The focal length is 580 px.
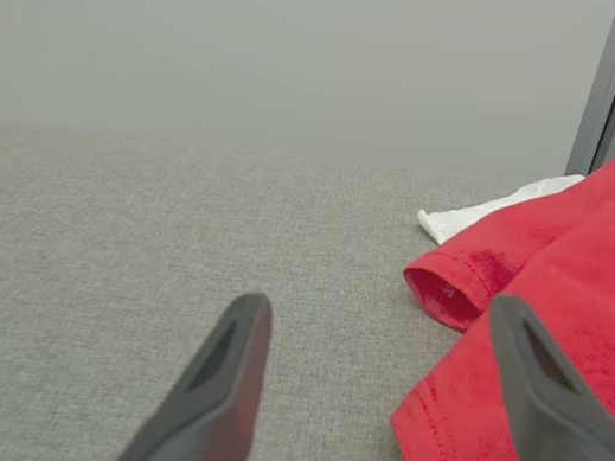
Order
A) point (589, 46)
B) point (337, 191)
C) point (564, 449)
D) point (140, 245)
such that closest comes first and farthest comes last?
point (564, 449) → point (140, 245) → point (337, 191) → point (589, 46)

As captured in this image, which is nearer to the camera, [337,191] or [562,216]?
[562,216]

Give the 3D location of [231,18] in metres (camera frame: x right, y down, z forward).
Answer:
(-0.082, -0.237, 0.686)

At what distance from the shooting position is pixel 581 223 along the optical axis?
0.851 ft

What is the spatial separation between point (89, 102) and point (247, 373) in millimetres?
756

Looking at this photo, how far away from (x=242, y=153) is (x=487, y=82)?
366mm

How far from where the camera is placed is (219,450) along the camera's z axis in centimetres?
7.6

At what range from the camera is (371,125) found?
0.71 metres

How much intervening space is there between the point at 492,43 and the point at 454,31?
0.04 metres

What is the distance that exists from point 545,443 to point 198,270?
0.23 m

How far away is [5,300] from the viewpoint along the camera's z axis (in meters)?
0.27

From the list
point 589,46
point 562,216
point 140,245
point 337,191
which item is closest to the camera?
point 562,216

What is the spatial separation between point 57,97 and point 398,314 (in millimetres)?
661

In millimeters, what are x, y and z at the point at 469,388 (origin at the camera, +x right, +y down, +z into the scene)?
(55, 54, 190)

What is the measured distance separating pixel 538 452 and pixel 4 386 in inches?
8.09

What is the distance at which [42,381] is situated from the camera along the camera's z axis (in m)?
0.23

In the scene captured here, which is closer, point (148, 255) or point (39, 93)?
point (148, 255)

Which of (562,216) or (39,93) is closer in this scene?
(562,216)

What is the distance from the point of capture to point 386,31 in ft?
2.15

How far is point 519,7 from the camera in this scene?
2.018 ft

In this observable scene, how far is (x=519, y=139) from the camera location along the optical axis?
2.225ft

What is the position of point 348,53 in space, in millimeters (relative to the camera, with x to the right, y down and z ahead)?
(49, -201, 676)

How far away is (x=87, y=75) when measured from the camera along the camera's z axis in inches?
29.80
